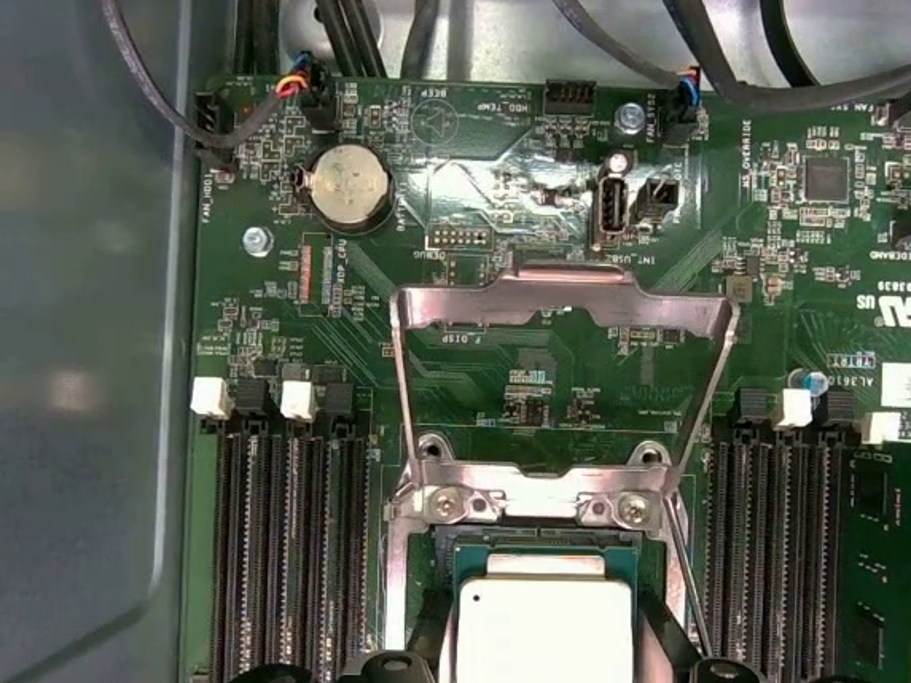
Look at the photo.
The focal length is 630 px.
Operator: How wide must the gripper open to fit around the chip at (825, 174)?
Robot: 0.011 metres
